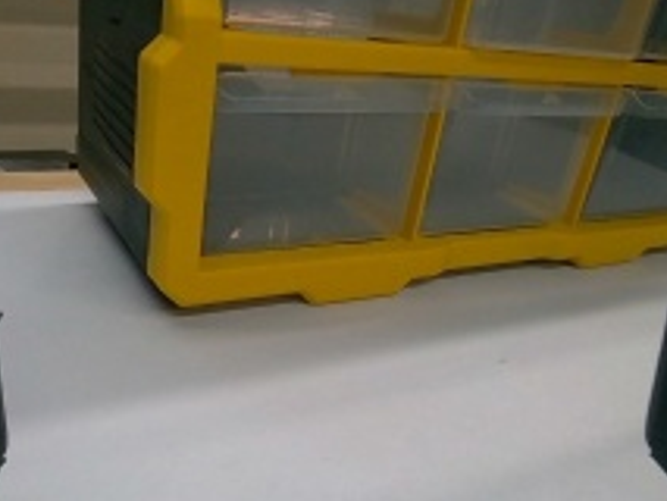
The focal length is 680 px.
**What's the distance from my viewpoint to the spot at pixel (223, 280)? A rough figure will do.**
29 cm

**What is the direct line distance between the spot at pixel (223, 280) and the spot at pixel (129, 89)? A rough figure will do.**
9 cm

**I'm checking: the spot at pixel (274, 439) further than 38 cm from the camera?**
No

